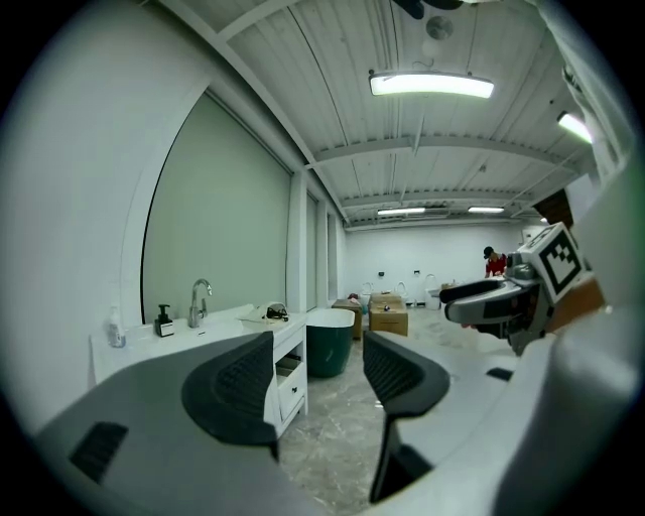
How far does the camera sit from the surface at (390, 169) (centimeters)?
254.0 cm.
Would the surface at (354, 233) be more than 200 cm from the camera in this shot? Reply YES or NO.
YES
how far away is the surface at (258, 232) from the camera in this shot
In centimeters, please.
148.1 cm from the camera.
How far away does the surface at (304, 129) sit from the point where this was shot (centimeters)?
I'd say 167.8 cm.
